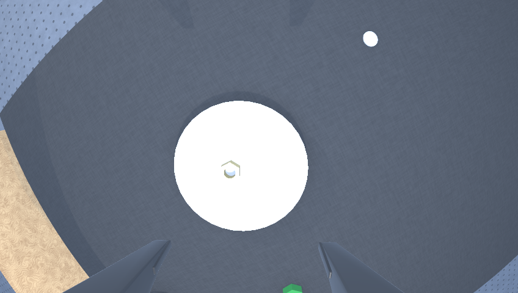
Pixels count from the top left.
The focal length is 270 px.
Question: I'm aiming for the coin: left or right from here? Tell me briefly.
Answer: Should be right.

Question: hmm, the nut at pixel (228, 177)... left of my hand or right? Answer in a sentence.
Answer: That's left.

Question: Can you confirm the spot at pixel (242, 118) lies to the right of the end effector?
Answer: no

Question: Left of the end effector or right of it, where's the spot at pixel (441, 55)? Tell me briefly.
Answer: The spot at pixel (441, 55)? right.

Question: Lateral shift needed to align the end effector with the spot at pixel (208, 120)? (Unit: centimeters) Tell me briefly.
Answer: Approximately 6 cm to the left.

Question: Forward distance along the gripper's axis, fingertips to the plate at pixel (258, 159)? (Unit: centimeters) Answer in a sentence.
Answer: I'd say 24 cm.

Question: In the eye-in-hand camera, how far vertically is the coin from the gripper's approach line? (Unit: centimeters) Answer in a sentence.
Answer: That's 16 cm up, gripper frame.

